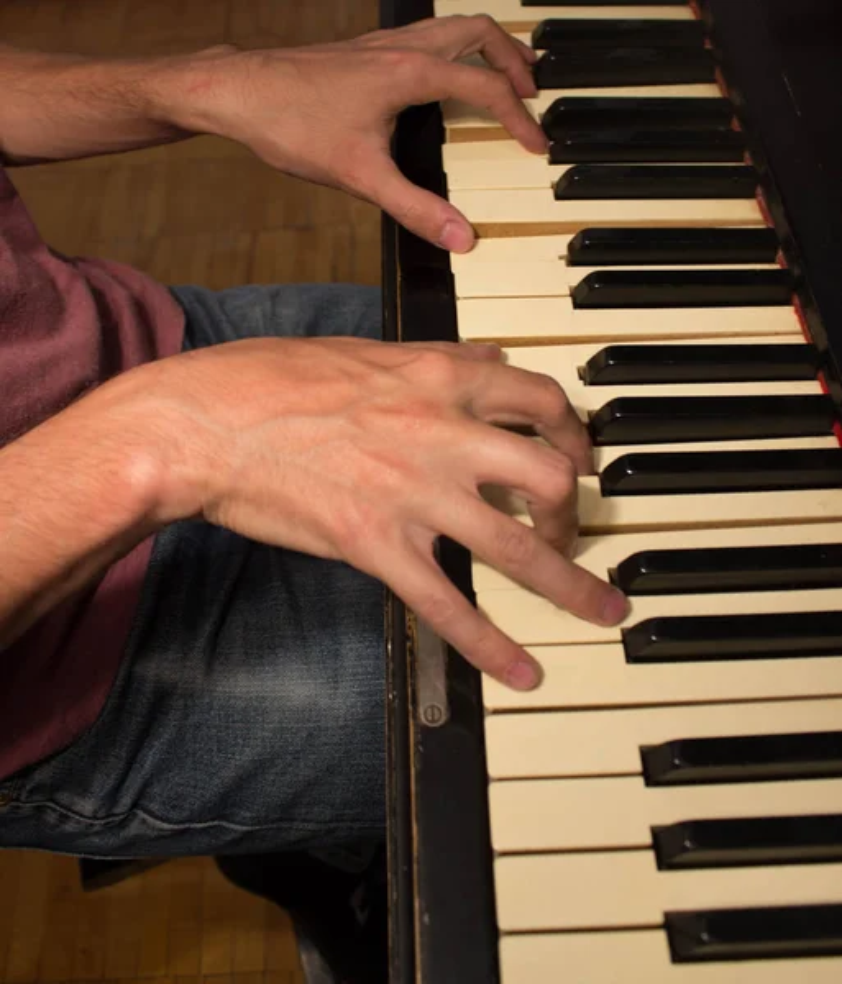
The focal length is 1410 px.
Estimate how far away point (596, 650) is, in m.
0.501
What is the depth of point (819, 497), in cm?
53.3
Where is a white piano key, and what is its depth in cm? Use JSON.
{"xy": [608, 323], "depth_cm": 57.7}
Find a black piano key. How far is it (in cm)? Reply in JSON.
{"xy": [711, 420], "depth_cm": 54.3}
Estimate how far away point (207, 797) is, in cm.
59.5
